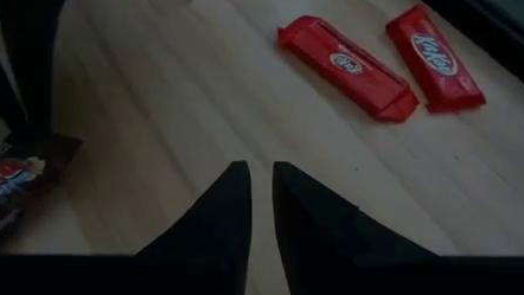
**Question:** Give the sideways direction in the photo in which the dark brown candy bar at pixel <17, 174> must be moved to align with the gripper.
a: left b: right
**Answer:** b: right

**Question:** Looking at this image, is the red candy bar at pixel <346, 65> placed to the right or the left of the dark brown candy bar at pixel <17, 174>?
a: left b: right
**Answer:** b: right

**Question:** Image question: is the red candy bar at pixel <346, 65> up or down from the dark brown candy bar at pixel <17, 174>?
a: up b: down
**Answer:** a: up

